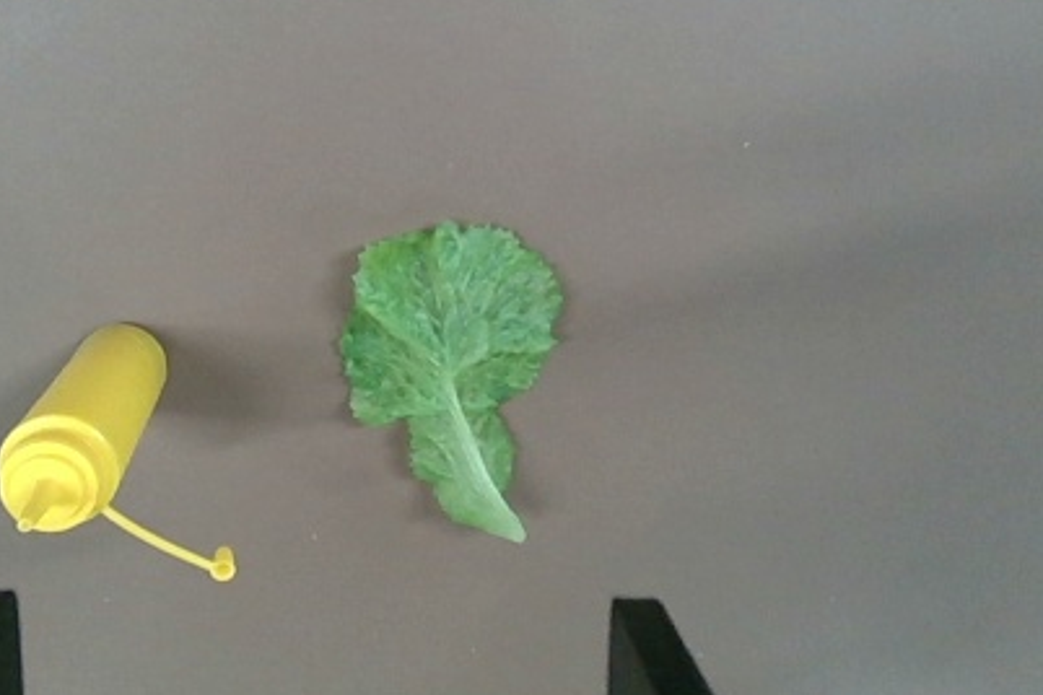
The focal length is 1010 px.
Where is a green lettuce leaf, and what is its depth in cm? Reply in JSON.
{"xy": [450, 335], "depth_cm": 51.8}
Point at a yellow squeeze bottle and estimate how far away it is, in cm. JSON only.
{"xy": [63, 460], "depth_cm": 38.1}
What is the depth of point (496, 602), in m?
0.577
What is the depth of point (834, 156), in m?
0.530
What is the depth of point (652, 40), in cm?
51.0
